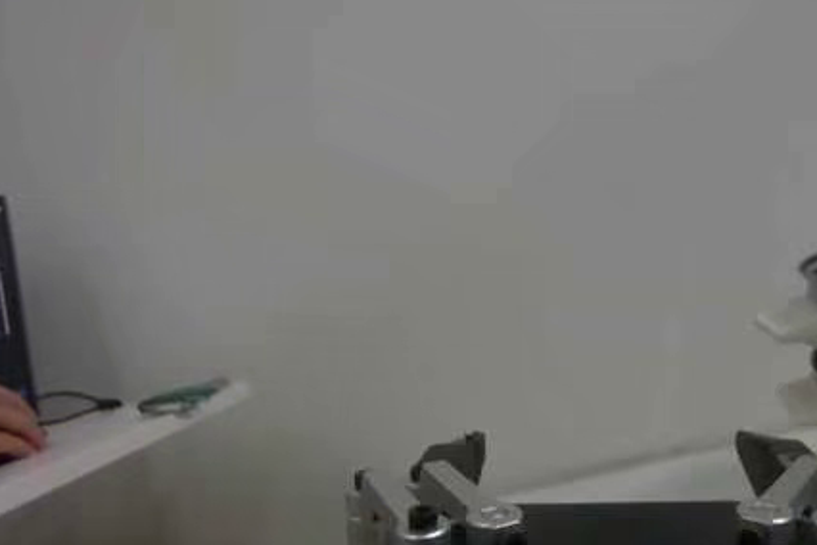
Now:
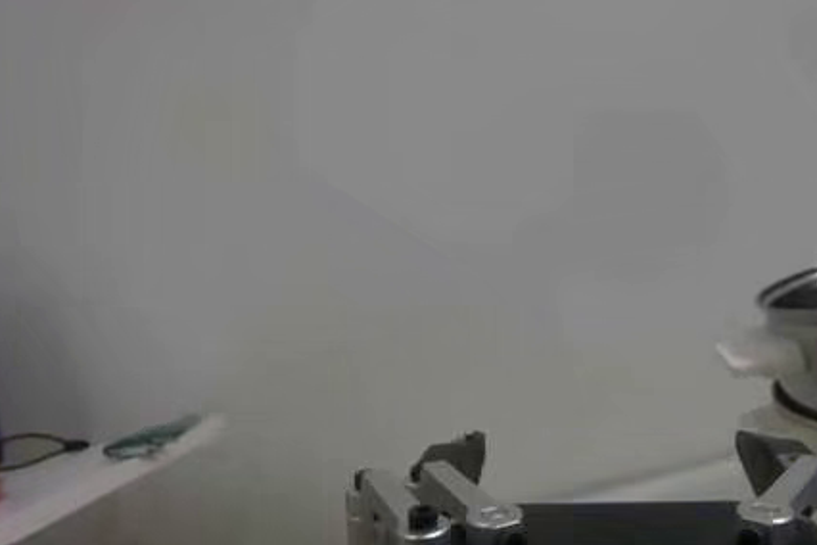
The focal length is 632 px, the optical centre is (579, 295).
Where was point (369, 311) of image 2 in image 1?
[396, 281]
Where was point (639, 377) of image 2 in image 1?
[665, 354]
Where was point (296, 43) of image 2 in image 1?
[330, 10]
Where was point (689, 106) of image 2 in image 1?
[724, 81]
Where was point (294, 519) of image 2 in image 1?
[318, 486]
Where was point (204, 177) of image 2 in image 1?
[236, 143]
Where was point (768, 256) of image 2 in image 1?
[799, 235]
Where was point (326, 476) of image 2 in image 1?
[348, 448]
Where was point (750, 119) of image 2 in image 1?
[786, 96]
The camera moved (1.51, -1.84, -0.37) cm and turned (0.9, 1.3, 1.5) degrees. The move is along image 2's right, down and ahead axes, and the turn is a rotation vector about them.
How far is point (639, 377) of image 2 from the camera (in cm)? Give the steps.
In image 1: (665, 354)
Lens distortion: small
Without the rotation = (665, 354) rotated by (-0.9, -1.3, -1.5) degrees = (652, 362)
Parallax in y = 362 − 377 = -15 px
Pixels from centre = 362 − 295 = 67 px
Depth = (focal length × move down − pixels from centre × move ahead) ÷ parallax = (632 × (-1.84) − 67 × (-0.37)) ÷ (-15) = (-1162.88 − (-24.79)) ÷ (-15) = -1138.09 ÷ (-15) = 75.9 cm
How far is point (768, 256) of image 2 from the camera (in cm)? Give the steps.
In image 1: (799, 235)
Lens distortion: small
Without the rotation = (799, 235) rotated by (-0.9, -1.3, -1.5) degrees = (781, 240)
Parallax in y = 240 − 256 = -16 px
Pixels from centre = 240 − 295 = -55 px
Depth = (focal length × move down − pixels from centre × move ahead) ÷ parallax = (632 × (-1.84) − (-55) × (-0.37)) ÷ (-16) = (-1162.88 − 20.35) ÷ (-16) = -1183.23 ÷ (-16) = 74.0 cm
